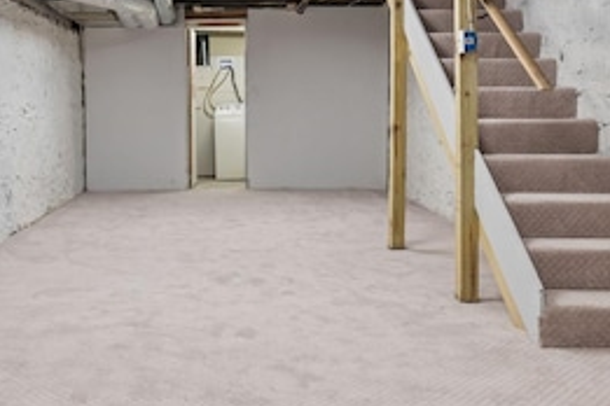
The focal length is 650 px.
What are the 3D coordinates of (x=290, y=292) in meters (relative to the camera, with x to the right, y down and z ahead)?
(-0.10, 0.42, 3.33)

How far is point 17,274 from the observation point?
344 cm

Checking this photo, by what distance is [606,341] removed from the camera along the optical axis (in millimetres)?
2761

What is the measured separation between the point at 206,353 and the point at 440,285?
1.49 metres

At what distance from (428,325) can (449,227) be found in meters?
2.41

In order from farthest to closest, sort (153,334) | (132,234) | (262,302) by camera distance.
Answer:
(132,234)
(262,302)
(153,334)

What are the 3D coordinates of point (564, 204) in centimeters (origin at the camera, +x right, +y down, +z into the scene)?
(109, -3, 311)

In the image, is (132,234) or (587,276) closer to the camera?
(587,276)

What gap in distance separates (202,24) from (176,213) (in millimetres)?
3667

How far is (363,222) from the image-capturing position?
17.4 ft

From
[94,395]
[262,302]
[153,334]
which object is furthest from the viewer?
[262,302]

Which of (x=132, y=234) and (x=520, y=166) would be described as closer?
(x=520, y=166)

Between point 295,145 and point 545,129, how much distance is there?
3867 millimetres

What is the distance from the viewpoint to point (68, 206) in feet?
19.1

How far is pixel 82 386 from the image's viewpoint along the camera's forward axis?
2.12 meters

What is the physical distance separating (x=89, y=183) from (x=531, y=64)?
475 centimetres

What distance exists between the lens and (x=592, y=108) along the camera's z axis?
3.59 meters

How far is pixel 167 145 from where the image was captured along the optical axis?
7023 mm

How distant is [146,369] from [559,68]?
286cm

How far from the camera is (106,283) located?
3351mm

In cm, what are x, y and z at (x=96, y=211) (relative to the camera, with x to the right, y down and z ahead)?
(-186, 7, 560)

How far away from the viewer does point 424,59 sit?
3.87 meters

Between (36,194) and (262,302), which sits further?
(36,194)
